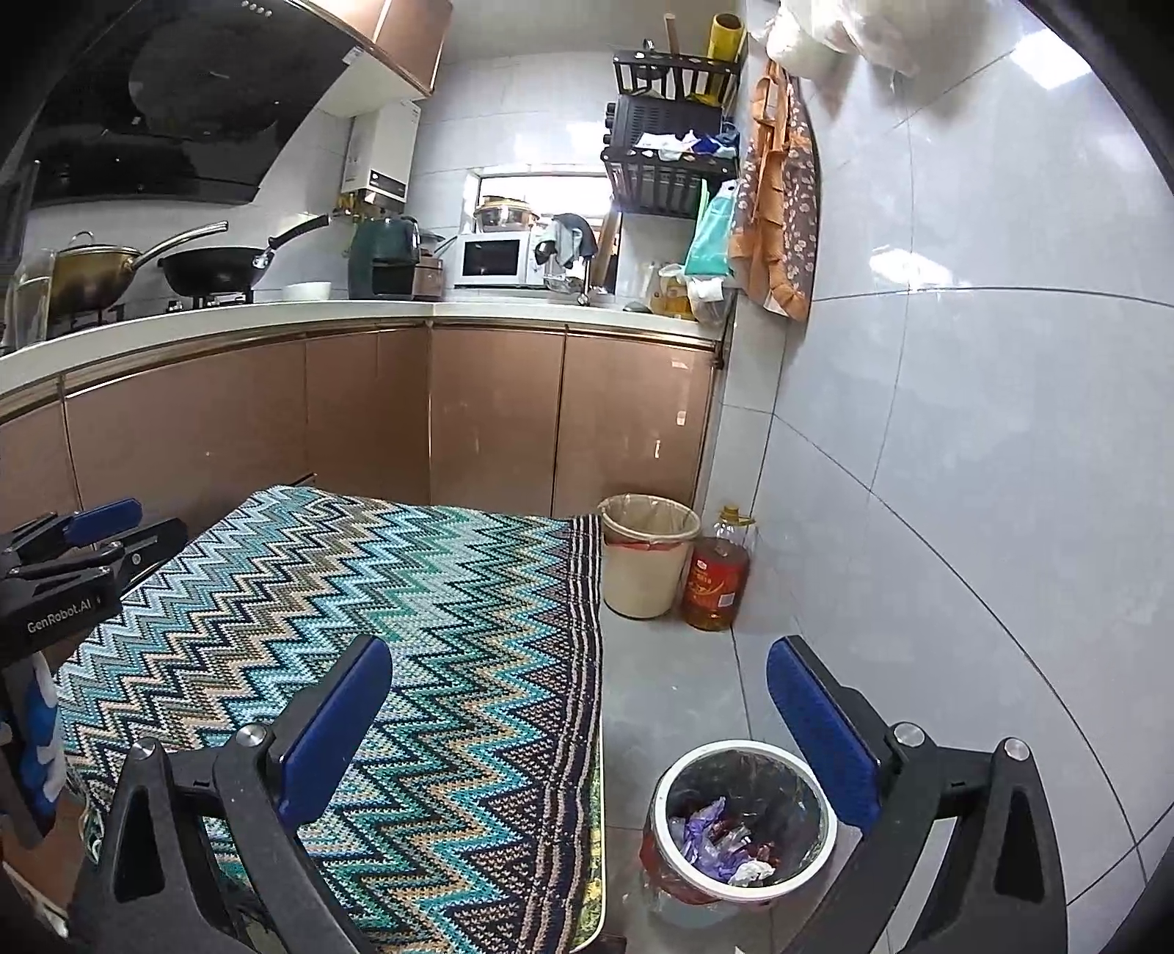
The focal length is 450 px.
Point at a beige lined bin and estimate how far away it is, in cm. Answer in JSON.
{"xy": [645, 555], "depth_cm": 113.3}
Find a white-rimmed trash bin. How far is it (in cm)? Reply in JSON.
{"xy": [742, 823], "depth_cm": 53.6}
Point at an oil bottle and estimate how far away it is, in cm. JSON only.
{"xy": [715, 573], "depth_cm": 115.0}
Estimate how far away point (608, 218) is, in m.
1.561
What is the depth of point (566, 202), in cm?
167.4
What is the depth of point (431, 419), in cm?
145.4
